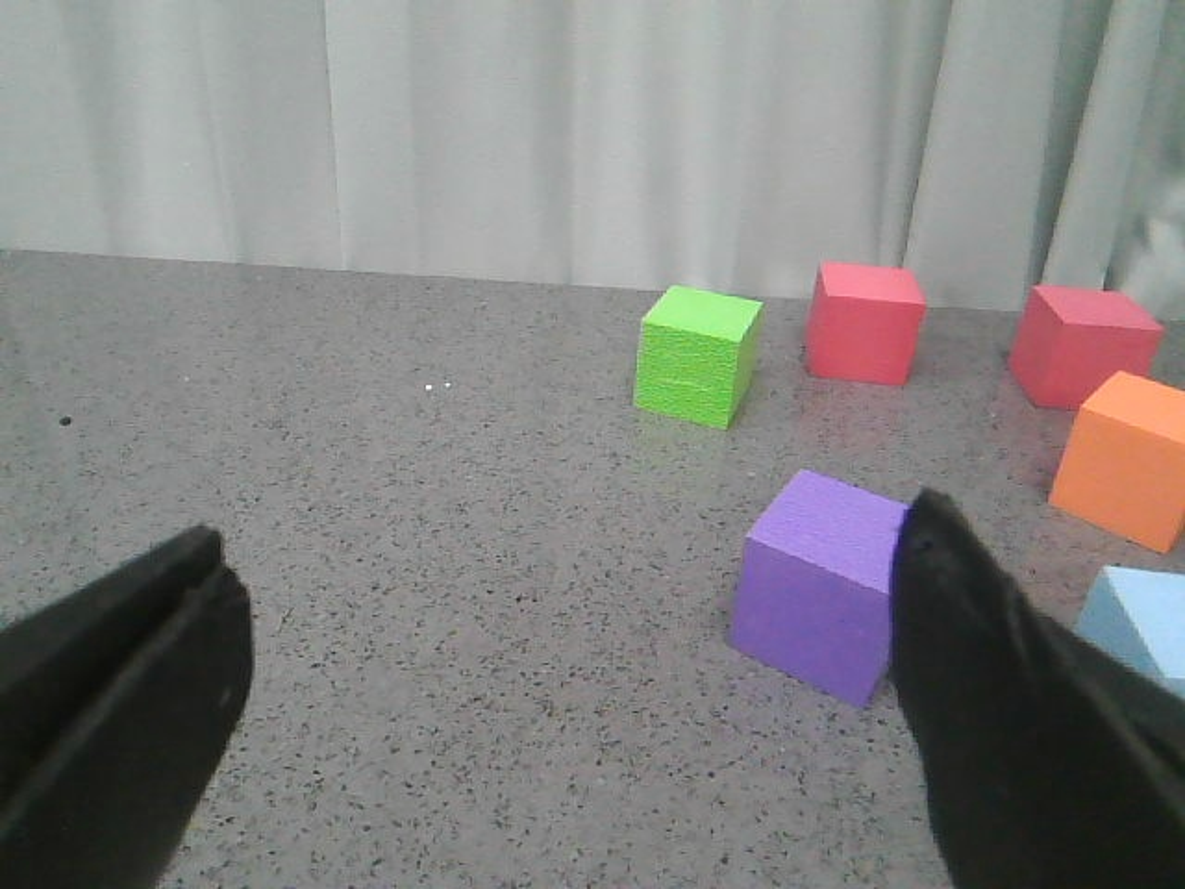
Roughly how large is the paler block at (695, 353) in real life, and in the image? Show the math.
True size: about 8.0 cm
Edge pixels: (683, 417), (708, 291)
Apparent size = sqrt((708 - 683)^2 + (417 - 291)^2) = 128 px
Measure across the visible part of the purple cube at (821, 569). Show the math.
True size: about 8.4 cm
Edge pixels: (803, 679), (837, 480)
Apparent size = sqrt((837 - 803)^2 + (679 - 480)^2) = 202 px
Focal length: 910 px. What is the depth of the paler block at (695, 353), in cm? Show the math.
Depth = focal length * true size / apparent size = 910 * 8.0 / 128 = 56.9 cm
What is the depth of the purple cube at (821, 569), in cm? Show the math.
Depth = focal length * true size / apparent size = 910 * 8.4 / 202 = 37.8 cm
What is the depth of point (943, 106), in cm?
64.0
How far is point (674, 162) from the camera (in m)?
0.685
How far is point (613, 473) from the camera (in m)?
0.498
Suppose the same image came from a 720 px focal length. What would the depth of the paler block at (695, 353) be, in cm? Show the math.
Depth = focal length * true size / apparent size = 720 * 8.0 / 128 = 45.0 cm
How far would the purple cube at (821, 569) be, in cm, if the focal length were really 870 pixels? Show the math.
Depth = focal length * true size / apparent size = 870 * 8.4 / 202 = 36.2 cm
